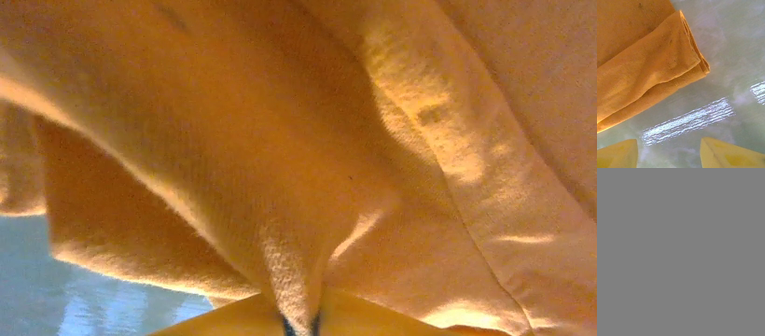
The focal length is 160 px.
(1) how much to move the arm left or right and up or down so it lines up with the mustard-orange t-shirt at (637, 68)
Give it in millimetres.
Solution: 26 to the left, 30 up
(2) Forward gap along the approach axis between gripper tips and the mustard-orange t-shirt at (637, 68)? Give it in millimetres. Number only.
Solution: 53
